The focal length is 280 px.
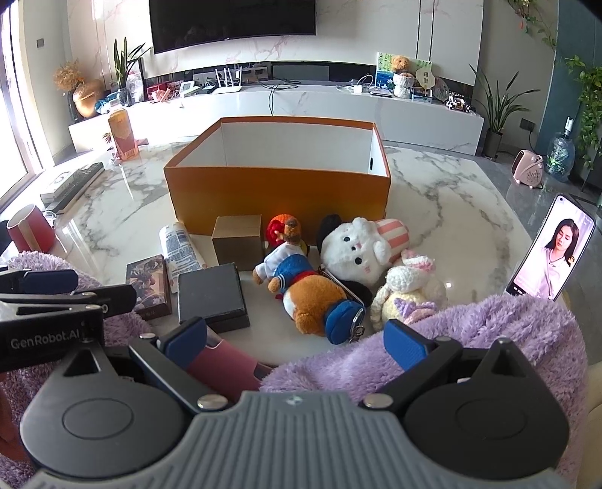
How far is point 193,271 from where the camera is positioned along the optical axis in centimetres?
33.4

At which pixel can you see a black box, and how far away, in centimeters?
(211, 296), 30.5 centimeters

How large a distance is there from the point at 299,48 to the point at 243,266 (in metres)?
1.794

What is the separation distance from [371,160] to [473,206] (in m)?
0.234

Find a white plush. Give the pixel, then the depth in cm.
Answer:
(358, 249), 29.9 cm

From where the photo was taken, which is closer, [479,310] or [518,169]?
[479,310]

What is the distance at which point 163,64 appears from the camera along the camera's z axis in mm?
1639

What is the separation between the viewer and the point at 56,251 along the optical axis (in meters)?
0.409

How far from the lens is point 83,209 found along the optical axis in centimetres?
50.6

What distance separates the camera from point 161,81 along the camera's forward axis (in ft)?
5.745

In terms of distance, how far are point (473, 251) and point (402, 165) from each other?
0.925 ft

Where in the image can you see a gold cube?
(236,240)

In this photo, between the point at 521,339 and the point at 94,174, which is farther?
the point at 94,174

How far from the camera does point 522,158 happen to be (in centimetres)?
125.7

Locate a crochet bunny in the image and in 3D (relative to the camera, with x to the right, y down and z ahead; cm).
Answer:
(408, 289), at (10.7, 3.5, 25.3)

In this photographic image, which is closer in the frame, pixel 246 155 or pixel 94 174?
pixel 246 155

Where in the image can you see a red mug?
(29, 227)

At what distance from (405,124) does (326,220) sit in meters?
1.595

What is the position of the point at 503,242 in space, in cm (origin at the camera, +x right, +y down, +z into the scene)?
(37.5, -2.1, 40.8)

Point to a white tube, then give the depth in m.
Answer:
[179, 249], 0.379 m

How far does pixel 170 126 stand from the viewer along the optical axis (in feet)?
5.796

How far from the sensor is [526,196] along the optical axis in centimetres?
127.2

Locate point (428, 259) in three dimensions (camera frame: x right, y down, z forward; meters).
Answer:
(0.131, 0.006, 0.258)
